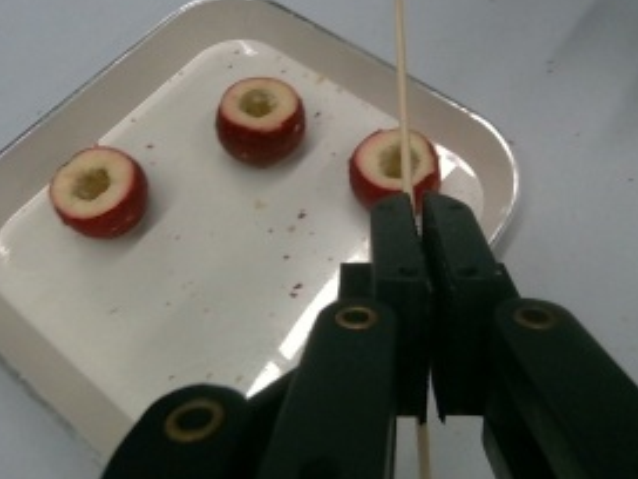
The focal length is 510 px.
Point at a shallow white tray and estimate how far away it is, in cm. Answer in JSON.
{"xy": [179, 306], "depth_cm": 16.3}
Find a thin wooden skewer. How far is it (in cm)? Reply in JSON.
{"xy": [406, 160], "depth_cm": 14.6}
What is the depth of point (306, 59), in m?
0.21
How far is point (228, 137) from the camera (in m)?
0.17
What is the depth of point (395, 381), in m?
0.06
